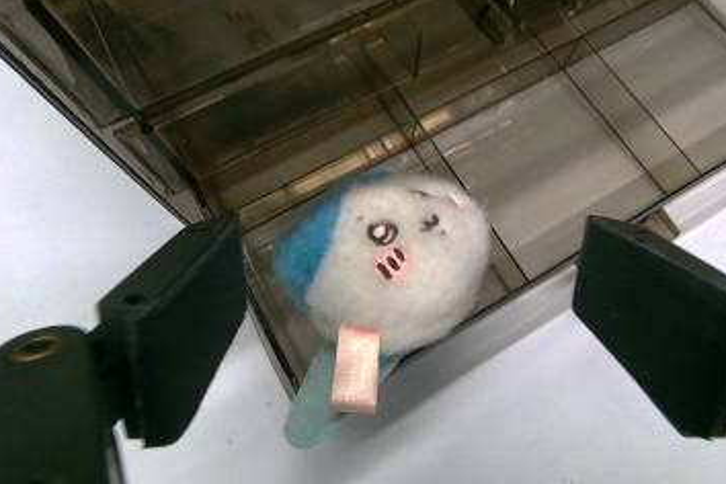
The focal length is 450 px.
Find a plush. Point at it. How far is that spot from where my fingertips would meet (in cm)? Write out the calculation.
Where the fingertips would meet: pixel (421, 246), depth ≈ 11.2 cm
Plush: pixel (380, 257), depth ≈ 11.0 cm
Forward = object depth − fingertip depth = 11.0 − 11.2 = -0.2 cm
Right of the fingertips ≈ -1.0 cm
Down from the fingertips ≈ 0.3 cm
Straight-line distance = √(forward² + right² + down²) = √((-0.2)² + (-1.0)² + 0.3²) = 1.1 cm
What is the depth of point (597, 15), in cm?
18.7
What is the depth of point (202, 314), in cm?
7.6
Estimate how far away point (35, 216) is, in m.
0.160
